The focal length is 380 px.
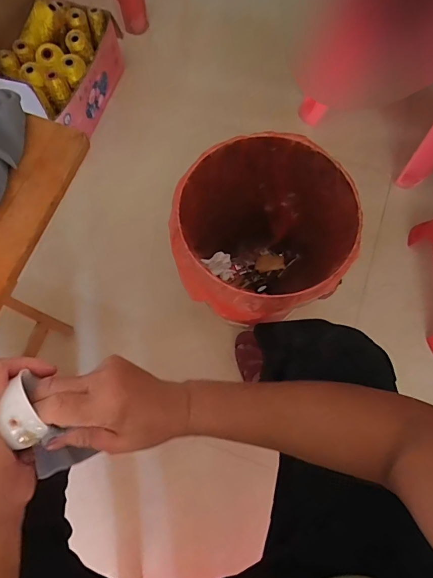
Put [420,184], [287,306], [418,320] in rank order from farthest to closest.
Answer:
[420,184], [418,320], [287,306]

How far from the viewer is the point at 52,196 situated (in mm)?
397

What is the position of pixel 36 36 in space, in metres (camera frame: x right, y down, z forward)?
(-0.445, -0.620, 0.934)

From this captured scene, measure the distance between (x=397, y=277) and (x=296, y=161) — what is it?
1.288 ft

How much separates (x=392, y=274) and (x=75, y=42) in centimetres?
94.4

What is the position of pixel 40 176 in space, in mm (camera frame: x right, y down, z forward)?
(-190, -120, 406)

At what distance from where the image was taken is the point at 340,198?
712 millimetres

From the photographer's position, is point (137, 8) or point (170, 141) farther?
point (170, 141)

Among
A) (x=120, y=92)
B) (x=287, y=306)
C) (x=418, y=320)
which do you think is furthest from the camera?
(x=120, y=92)

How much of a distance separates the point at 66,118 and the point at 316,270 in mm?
693

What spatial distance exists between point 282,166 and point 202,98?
594 millimetres

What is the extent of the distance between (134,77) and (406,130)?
0.836 meters

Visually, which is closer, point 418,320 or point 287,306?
point 287,306

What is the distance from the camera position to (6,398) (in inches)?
10.35

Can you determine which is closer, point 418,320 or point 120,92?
point 418,320

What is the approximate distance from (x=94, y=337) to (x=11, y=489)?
67.6 cm

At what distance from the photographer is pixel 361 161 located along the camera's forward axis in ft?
3.654

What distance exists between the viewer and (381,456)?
0.303 m

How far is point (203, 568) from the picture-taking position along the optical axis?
0.739m

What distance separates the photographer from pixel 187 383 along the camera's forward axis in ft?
1.120

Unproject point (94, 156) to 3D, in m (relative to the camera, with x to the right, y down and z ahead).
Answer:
(-0.441, -0.477, 1.370)

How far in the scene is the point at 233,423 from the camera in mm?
325

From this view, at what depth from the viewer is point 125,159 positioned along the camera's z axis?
53.82 inches
